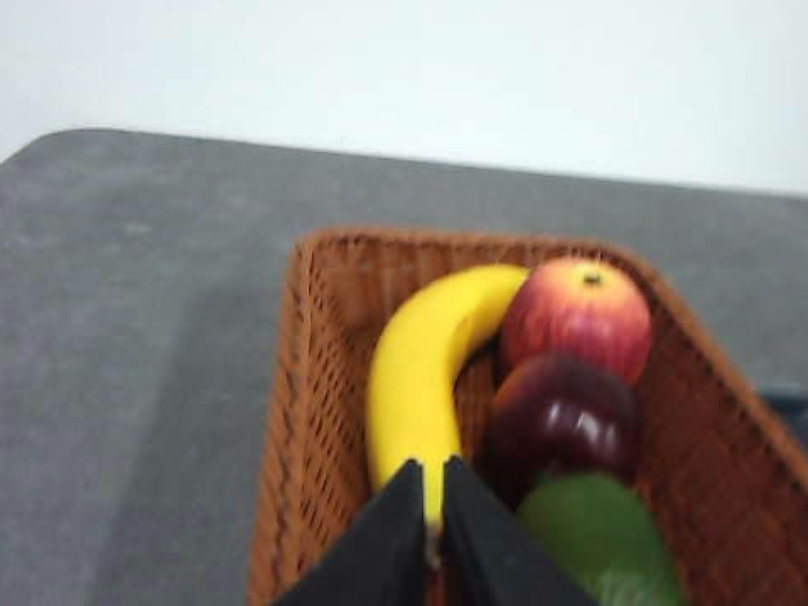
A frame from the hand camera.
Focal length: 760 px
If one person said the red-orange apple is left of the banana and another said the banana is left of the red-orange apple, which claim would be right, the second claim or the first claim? The second claim
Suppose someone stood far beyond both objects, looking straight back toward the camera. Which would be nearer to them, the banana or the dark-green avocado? The banana
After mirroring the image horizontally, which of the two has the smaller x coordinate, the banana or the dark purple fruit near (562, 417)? The dark purple fruit
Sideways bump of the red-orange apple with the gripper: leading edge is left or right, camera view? Right
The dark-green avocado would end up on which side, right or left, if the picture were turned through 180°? Left
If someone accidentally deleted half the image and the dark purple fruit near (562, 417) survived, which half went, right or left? Left
